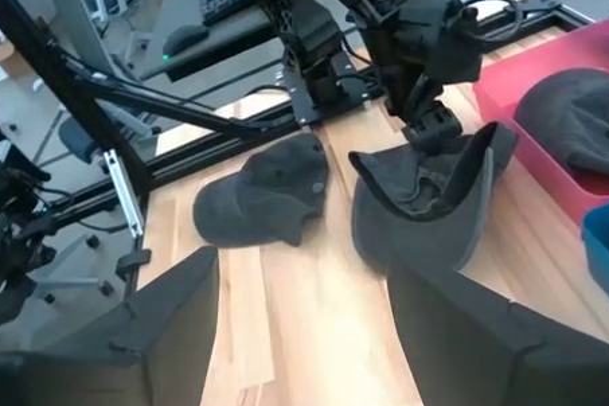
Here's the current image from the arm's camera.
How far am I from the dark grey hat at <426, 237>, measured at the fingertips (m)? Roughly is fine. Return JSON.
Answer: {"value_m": 0.41}
